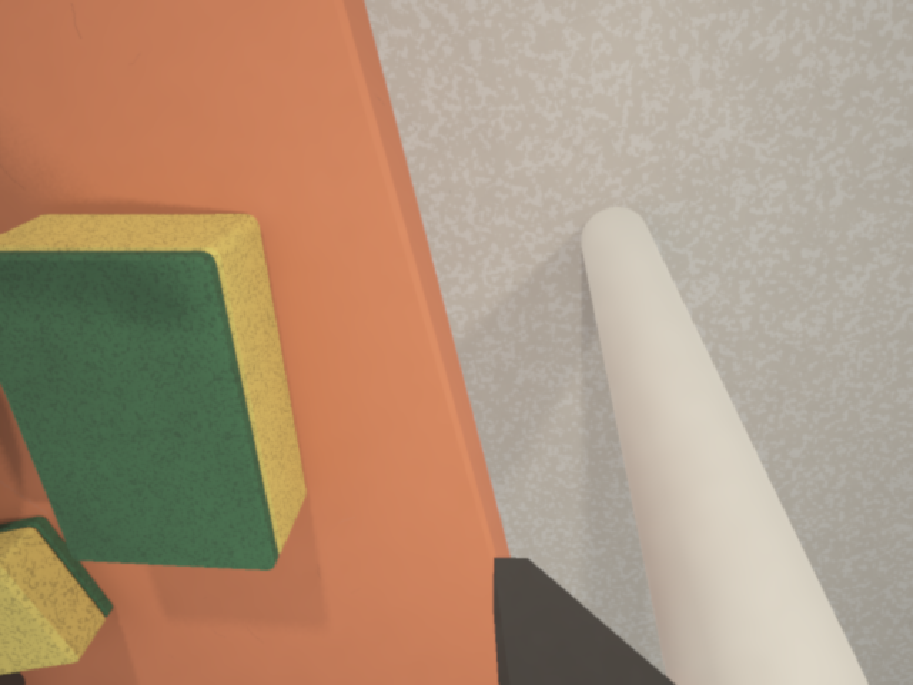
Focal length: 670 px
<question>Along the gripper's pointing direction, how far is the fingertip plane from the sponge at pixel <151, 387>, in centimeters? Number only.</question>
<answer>9.6</answer>
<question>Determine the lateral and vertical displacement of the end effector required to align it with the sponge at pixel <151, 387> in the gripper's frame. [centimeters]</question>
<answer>5.4 to the left, 0.3 up</answer>
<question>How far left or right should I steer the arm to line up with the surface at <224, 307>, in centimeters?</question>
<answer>2.9 to the left</answer>
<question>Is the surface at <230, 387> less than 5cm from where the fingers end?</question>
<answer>No</answer>
